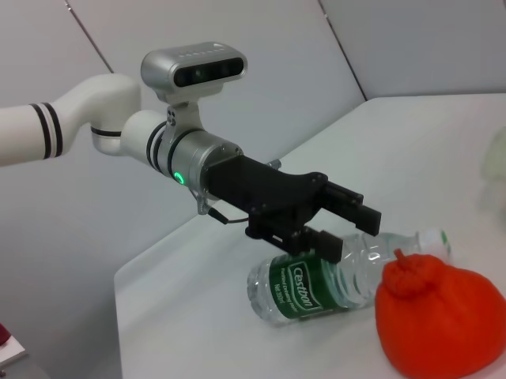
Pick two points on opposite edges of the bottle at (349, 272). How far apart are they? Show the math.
True span ≈ 17.7 cm
Edges: (250, 302), (448, 244)
Span in the image = √((448 - 250)² + (302 - 244)²) = 206 px
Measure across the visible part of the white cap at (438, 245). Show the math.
True span ≈ 2.2 cm
Edges: (421, 249), (449, 244)
Span in the image = √((449 - 421)² + (249 - 244)²) = 28 px
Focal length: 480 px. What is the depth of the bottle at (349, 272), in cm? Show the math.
Distance from the camera = focal length × true span / span in the image = 480 × 17.7 / 206 = 41.2 cm
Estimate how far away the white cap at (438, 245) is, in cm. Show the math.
Distance from the camera = focal length × true span / span in the image = 480 × 2.2 / 28 = 37.7 cm
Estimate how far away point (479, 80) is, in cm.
69.1
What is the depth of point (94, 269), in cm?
85.1
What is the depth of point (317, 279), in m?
0.398
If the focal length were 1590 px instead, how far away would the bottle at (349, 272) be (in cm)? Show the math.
Distance from the camera = focal length × true span / span in the image = 1590 × 17.7 / 206 = 136.6 cm
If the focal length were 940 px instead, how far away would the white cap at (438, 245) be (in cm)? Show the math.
Distance from the camera = focal length × true span / span in the image = 940 × 2.2 / 28 = 73.9 cm
